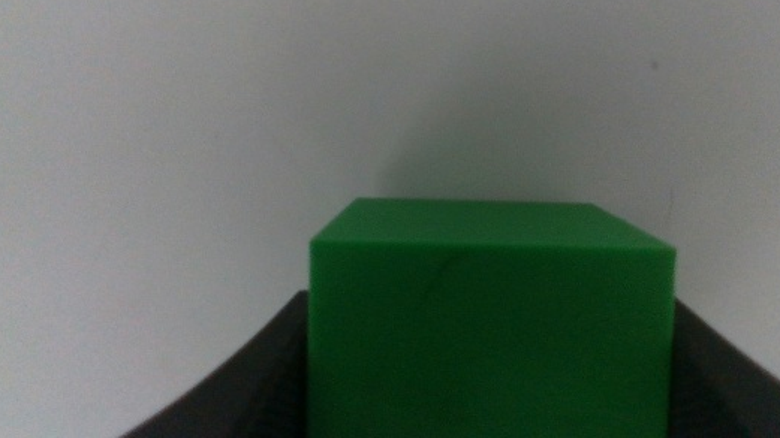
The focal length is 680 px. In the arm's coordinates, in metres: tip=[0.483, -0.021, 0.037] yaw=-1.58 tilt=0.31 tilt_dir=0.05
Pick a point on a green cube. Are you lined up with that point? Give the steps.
Green cube: pixel (491, 304)
Where the gripper would land: (478, 347)
Offset right in the image ≈ 0.001 m
Offset up in the image ≈ 0.013 m
Image right, in the arm's axes = (cos(yaw), sin(yaw)) = (cos(-1.58), sin(-1.58)) = (-0.009, -1.000)
Image up, in the arm's axes = (-sin(yaw), cos(yaw)) = (1.000, -0.009)
Move = offset right * image right + offset up * image up = 0.001 * (-0.009, -1.000) + 0.013 * (1.000, -0.009) = (0.013, -0.001) m
Goal = tip + move = (0.483, -0.021) + (0.013, -0.001) = (0.496, -0.022) m
Length of the move = sqrt(0.013^2 + (-0.001)^2) = 0.013 m
Lined up (within 0.02 m)? 0.013 < 0.02, so yes
